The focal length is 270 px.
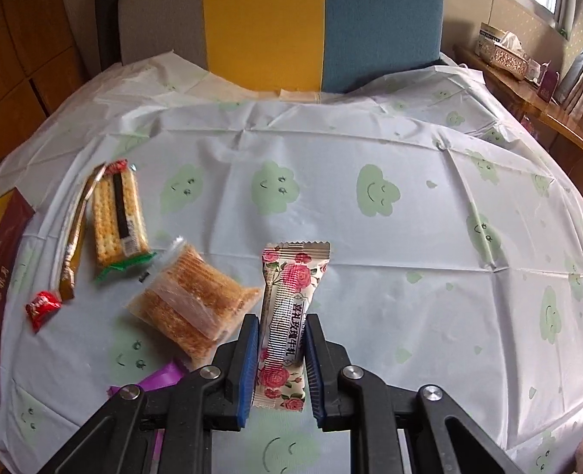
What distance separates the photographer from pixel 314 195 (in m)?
0.239

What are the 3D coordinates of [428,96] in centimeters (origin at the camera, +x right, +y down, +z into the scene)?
(36.0, -37.0, 55.6)

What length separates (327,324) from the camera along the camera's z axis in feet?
0.570

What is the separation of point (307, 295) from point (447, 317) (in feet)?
0.443

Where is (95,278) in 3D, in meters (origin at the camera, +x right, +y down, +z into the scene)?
(-0.173, 0.035, 0.186)

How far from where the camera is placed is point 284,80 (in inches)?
29.01

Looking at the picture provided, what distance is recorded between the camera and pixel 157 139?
28.5 centimetres

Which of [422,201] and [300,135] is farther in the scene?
[300,135]

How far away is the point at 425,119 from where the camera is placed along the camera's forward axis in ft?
1.641

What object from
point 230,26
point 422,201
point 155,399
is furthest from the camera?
point 230,26

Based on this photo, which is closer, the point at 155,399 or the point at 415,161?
the point at 155,399

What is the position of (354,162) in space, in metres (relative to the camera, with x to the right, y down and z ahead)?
(0.067, -0.079, 0.266)

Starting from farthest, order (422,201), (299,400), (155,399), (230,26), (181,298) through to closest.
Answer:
(230,26) → (422,201) → (181,298) → (299,400) → (155,399)

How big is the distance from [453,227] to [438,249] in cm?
3.7

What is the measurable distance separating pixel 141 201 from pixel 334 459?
275 millimetres

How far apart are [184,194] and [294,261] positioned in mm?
168

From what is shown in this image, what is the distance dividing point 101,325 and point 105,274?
4.4 cm

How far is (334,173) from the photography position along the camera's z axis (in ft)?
0.841

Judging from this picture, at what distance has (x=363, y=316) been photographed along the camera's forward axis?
0.177m

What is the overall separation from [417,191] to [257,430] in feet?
0.824

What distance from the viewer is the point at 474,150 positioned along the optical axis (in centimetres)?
29.4

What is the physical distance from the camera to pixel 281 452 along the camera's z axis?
122 mm
